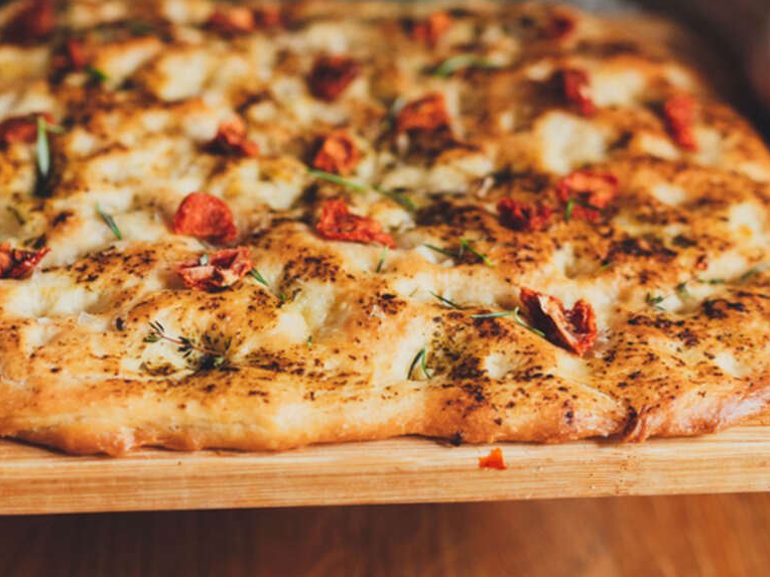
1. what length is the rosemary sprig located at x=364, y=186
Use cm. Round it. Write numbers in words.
four centimetres
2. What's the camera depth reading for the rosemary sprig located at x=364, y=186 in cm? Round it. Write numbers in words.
sixty centimetres
